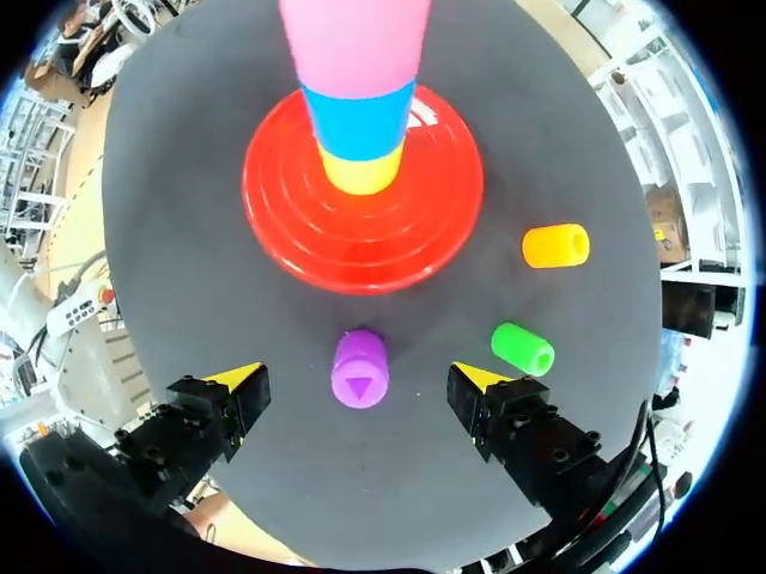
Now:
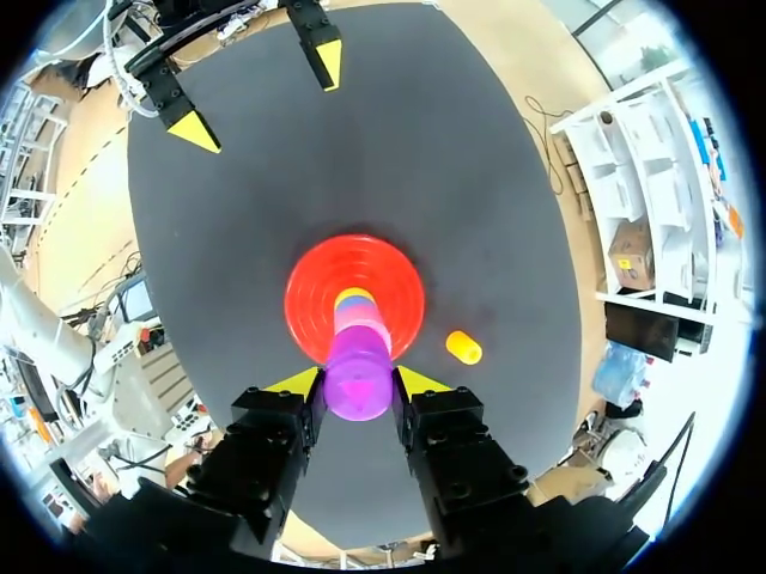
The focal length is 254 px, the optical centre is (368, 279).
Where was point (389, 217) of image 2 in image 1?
hidden
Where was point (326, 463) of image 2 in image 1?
[317, 481]
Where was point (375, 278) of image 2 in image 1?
hidden
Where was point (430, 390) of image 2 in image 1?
on the gripper
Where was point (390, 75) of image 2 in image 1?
out of view
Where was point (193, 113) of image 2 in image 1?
moved
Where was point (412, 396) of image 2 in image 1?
on the gripper
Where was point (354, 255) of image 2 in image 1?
hidden
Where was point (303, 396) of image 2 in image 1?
on the gripper
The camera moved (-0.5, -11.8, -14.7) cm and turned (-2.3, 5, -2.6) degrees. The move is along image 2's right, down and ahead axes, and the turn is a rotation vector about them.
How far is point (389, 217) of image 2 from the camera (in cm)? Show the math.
Match in image 1: hidden, so can't triangulate
Depth ≈ 30.4 cm
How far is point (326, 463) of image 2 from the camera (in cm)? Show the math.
Match in image 1: (317, 481)
Lens distortion: too large to triangulate
Depth ≈ 33.6 cm
